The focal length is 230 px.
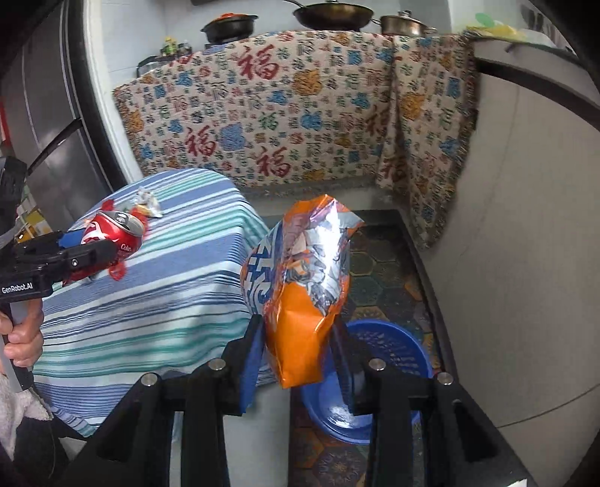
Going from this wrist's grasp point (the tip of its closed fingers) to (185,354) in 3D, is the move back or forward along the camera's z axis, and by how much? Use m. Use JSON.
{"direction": "forward", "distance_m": 0.114}

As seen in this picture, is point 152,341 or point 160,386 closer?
point 160,386

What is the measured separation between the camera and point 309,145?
0.716 meters

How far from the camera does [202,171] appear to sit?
0.535 meters

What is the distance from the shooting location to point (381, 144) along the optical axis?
71.0cm

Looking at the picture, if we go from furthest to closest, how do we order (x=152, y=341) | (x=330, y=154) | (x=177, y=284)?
(x=330, y=154), (x=177, y=284), (x=152, y=341)

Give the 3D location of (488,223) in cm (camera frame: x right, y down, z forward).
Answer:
(42.3, -8.0, 37.4)

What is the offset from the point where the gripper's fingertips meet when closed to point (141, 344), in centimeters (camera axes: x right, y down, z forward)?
(-20.6, 7.6, 10.9)

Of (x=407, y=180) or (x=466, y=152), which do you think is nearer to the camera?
(x=466, y=152)

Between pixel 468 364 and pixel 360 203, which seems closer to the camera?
pixel 468 364

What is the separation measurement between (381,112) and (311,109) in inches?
9.38

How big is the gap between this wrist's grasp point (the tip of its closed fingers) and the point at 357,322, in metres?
0.360

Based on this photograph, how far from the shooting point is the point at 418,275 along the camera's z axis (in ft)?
2.677

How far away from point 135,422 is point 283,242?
11.6 centimetres

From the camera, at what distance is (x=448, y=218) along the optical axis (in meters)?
0.538

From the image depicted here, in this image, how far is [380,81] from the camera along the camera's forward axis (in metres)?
0.528

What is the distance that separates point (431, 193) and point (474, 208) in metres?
0.146

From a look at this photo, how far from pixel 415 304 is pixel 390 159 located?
20.10 inches

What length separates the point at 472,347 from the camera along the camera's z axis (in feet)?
1.399

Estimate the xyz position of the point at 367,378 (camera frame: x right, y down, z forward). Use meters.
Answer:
(0.025, 0.043, 0.072)

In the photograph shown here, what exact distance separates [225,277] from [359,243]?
756mm

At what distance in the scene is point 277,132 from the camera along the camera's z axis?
683mm

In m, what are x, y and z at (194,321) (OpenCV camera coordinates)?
(-0.130, 0.080, 0.265)

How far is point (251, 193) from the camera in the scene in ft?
2.837

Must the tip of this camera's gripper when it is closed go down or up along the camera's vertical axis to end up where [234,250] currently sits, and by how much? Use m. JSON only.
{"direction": "up", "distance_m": 0.050}

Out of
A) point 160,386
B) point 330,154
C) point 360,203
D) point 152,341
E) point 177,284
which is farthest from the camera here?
point 360,203

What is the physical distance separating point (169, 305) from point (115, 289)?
13.6 cm
